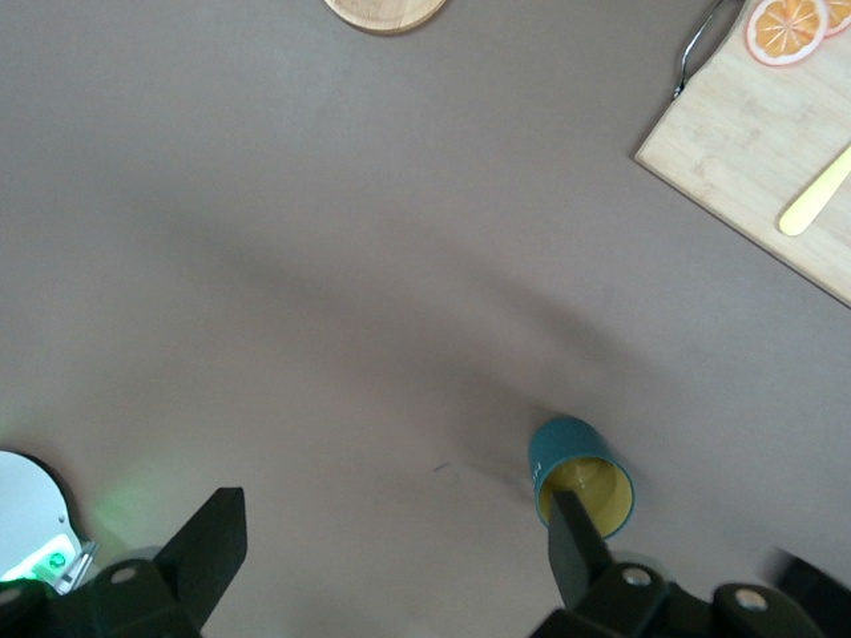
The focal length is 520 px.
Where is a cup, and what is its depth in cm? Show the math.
Location: (589, 471)
Opposite edges: (532, 477), (629, 477)
Span in pixels = 629 − 532 = 97 px
Actual span ≈ 8.2 cm
Depth = focal length × actual span ÷ span in pixels = 520 × 8.2 ÷ 97 = 44.0 cm
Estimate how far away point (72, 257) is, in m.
0.535
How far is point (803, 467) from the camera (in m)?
0.502
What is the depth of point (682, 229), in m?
0.475
